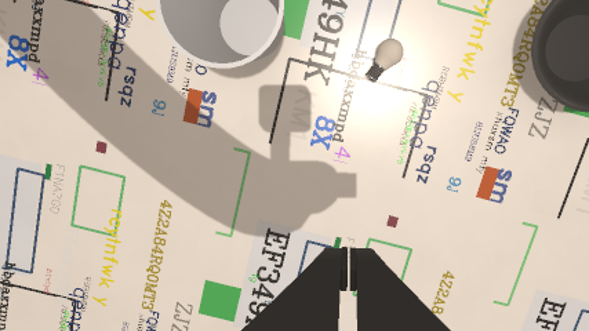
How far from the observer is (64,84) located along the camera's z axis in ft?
1.285

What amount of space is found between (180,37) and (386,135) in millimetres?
182

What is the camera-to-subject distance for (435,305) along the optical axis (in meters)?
0.392

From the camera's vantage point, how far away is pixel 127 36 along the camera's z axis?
0.379m

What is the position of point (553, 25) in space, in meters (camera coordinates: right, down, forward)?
(0.209, -0.112, 0.337)

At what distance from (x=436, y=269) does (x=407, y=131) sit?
0.426 ft

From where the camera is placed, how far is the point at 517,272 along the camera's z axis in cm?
37.9

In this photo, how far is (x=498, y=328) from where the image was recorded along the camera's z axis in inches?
15.35

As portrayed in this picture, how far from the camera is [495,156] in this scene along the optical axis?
36.4cm

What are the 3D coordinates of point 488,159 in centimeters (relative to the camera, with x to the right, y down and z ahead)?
(17.0, -0.5, 36.5)

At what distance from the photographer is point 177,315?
0.419m

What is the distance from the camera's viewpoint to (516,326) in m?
0.388

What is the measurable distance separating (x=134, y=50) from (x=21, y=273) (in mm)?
235
